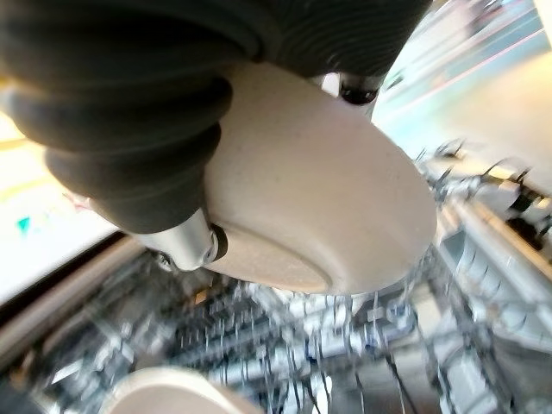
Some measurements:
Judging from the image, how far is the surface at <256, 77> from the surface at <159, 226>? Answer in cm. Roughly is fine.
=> 5 centimetres
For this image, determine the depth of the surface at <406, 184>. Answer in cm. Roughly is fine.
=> 10 centimetres
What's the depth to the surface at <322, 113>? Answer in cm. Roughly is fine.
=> 8 centimetres
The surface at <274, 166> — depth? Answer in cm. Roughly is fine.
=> 8 centimetres
